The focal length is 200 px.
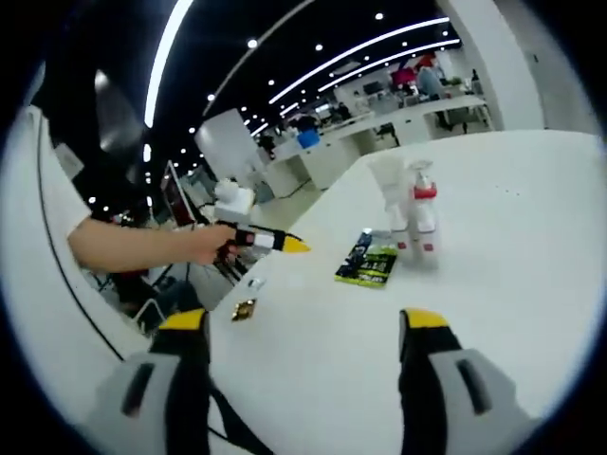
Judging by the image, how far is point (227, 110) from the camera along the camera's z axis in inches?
160.50

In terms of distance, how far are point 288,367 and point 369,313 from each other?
0.155 meters

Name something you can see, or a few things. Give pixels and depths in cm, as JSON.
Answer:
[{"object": "sachet", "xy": [367, 258], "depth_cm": 38.0}]

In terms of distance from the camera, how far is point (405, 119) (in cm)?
175.9

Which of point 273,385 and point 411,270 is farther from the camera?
point 411,270

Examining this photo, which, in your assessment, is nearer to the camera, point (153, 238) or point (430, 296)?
point (430, 296)

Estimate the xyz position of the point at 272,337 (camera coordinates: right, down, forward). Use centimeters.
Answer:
(-6.0, 21.0, 32.3)

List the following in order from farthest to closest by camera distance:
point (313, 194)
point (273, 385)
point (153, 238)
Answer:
1. point (313, 194)
2. point (153, 238)
3. point (273, 385)

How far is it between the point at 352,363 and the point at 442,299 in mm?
158

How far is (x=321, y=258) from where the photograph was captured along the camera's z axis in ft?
1.536

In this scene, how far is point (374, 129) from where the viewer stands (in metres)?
2.995

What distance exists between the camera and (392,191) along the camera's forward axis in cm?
28.3

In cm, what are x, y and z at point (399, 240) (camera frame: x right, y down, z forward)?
(15.0, 2.4, 28.9)

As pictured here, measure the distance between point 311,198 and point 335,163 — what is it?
0.707 m

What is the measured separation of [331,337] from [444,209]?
364 mm

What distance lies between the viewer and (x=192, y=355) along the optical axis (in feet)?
0.195

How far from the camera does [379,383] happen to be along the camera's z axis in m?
0.174

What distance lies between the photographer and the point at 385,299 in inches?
11.17
